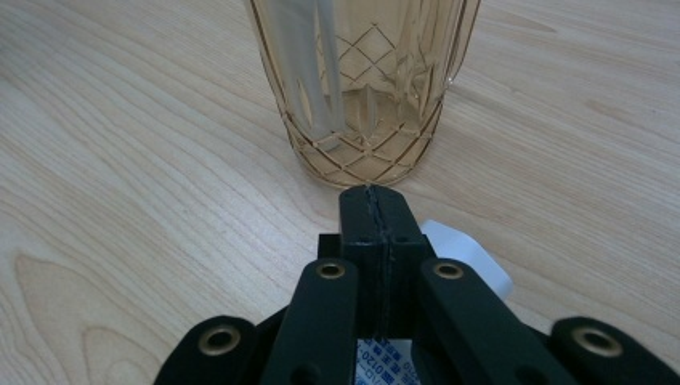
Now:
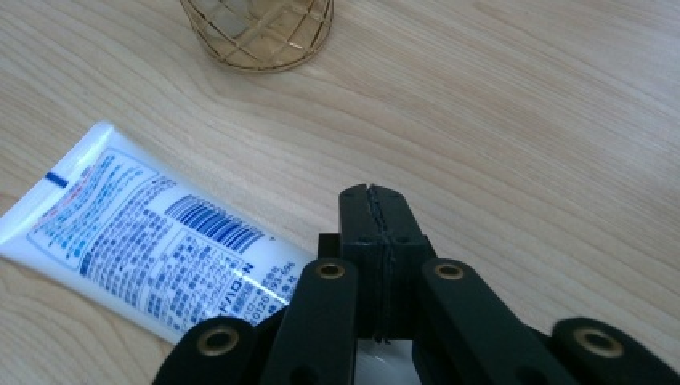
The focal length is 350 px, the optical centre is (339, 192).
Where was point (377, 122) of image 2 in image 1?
[497, 250]
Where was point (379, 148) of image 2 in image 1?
hidden
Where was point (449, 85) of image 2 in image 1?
[576, 203]
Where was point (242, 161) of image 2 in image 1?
hidden
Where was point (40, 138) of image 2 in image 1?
[142, 263]
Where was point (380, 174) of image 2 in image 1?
hidden
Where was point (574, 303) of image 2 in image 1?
out of view
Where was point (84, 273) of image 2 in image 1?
out of view
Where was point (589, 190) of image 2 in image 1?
out of view
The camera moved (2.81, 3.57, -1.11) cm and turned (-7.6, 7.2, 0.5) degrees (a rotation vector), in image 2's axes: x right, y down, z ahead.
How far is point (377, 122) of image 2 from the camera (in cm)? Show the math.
In image 1: (497, 250)
Lens distortion: small
With the camera's turn undone = (497, 250) rotated by (7.6, -7.2, -0.5) degrees = (445, 200)
Shift in y = 200 − 122 = 78 px
Pixels from centre = 200 − 192 = 8 px
Depth = (focal length × move down − pixels from centre × move ahead) / shift = (350 × 3.57 − 8 × (-1.11)) / 78 = (1249.5 − (-8.88)) / 78 = 1258.38 / 78 = 16.1 cm
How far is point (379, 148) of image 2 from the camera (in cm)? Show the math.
In image 1: hidden, so can't triangulate
Estimated depth ≈ 15.4 cm
